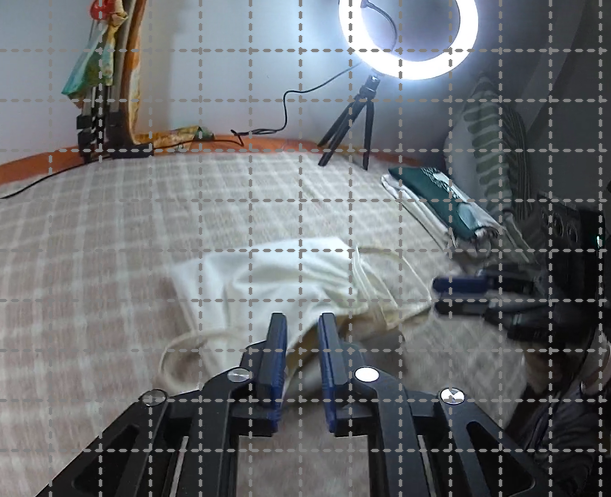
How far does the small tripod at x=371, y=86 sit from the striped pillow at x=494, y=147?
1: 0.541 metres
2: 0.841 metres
1
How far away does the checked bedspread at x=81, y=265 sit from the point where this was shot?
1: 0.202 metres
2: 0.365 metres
1
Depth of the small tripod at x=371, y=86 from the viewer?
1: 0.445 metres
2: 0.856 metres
1
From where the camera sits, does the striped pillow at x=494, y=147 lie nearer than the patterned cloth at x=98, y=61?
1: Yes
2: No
2
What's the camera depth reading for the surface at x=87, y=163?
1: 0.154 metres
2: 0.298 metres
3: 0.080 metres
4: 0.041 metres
2
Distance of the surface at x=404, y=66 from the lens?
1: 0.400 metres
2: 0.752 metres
1
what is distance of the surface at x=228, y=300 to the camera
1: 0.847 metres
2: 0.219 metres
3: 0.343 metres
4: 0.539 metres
2
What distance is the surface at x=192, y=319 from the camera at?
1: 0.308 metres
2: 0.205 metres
2
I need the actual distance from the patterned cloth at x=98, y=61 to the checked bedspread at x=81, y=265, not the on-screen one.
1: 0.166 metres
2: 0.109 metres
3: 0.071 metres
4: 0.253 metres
4
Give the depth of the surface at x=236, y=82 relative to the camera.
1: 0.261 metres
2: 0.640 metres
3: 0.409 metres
3
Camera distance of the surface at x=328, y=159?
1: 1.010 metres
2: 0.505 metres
2
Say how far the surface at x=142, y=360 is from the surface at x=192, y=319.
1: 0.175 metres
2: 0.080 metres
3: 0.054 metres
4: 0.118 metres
3
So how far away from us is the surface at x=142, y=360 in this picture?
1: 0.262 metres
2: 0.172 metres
2
